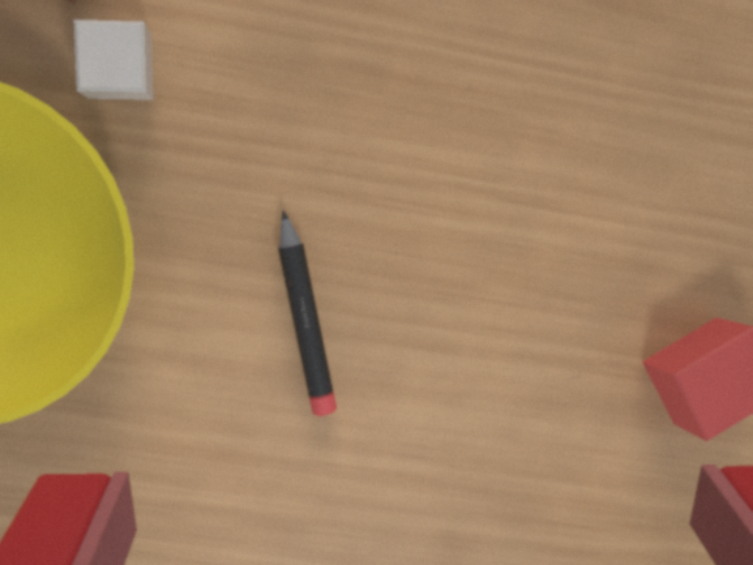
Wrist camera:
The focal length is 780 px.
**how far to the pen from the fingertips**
8.0 inches in a straight line.

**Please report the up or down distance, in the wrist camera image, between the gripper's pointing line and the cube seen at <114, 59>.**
Around 1.7 inches up, I think.

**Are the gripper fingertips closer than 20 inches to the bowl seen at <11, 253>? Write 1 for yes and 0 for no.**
1

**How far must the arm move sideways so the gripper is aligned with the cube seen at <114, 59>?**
3.6 inches to the left, roughly.

